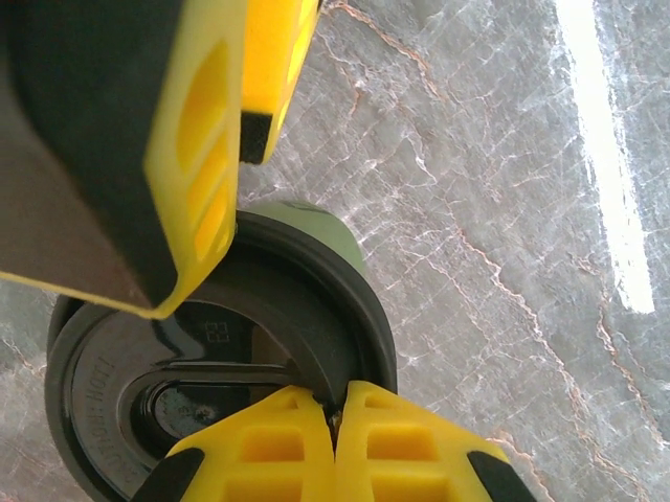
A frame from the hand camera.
Q: I want to know how far the point at x=461, y=189 is from the camera. [cm] Just the number.
A: 18.5
Q: Give me the depth of the point at x=395, y=212. [cm] Just the number.
A: 19.2
Q: what is distance of the lid at x=209, y=356 to the camera
[cm] Just the number.
A: 9.2
